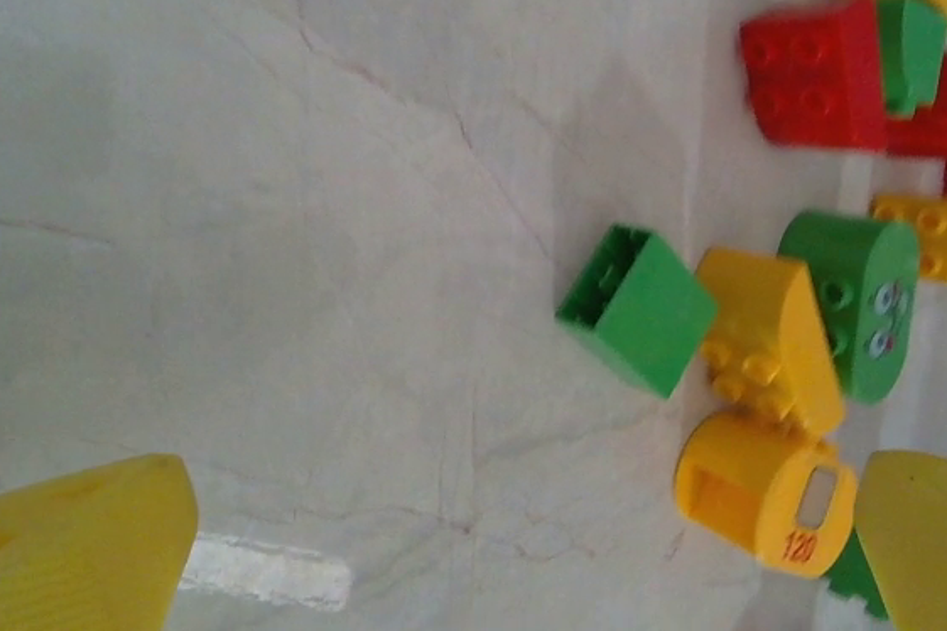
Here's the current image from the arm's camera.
Lining my fingers up with the yellow curved brick near (767,353) takes a sideways move of 7 centimeters to the right.
The axial distance from the jaws to the green block near (642,312) is 8 centimeters.
The lateral offset of the green block near (642,312) from the gripper fingertips is 3 centimeters to the right.
With respect to the gripper tips, the lateral displacement of the green lego near (912,29) is 12 centimeters to the right.
Looking through the wrist camera, the vertical separation between the gripper's forward line and the green lego near (912,29) is 4 centimeters up.
Along the gripper's pointing direction, the yellow curved brick near (767,353) lies ahead of the fingertips by 9 centimeters.
